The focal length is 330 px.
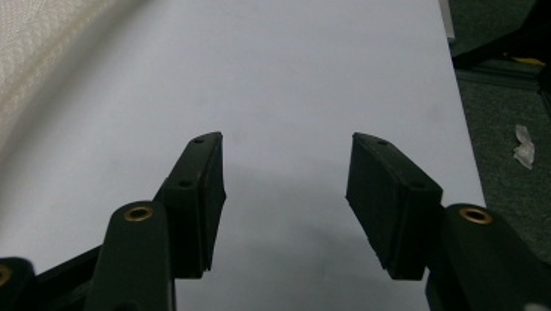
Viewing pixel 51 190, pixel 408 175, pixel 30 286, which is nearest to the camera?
pixel 30 286

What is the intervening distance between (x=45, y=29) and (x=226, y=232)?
5.29 inches

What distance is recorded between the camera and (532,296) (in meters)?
0.051

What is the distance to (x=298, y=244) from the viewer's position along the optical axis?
121 millimetres

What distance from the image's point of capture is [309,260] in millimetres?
118

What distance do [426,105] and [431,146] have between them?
2.6 centimetres

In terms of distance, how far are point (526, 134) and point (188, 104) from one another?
1185 mm

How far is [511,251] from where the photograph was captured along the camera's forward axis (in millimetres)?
60

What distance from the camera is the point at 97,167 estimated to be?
0.139 meters

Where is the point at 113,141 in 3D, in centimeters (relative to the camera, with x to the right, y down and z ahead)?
(-7.5, -0.6, 14.7)

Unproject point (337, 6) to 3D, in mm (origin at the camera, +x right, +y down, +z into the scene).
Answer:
(41, -98, 215)

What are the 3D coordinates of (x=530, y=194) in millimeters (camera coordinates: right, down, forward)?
(682, 104, 911)

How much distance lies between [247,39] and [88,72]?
0.302 ft

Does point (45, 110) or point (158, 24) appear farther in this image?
point (158, 24)

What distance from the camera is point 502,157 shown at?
0.983 m

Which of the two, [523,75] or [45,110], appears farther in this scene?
[523,75]

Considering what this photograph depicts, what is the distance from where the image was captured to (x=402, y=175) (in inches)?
3.04

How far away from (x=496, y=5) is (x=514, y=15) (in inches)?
3.71

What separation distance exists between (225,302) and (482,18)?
5.501 feet

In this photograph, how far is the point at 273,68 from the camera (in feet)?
0.582

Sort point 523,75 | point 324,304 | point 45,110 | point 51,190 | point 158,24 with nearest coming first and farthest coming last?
point 324,304 < point 51,190 < point 45,110 < point 158,24 < point 523,75

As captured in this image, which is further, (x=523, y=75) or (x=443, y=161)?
(x=523, y=75)

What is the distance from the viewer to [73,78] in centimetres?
17.1
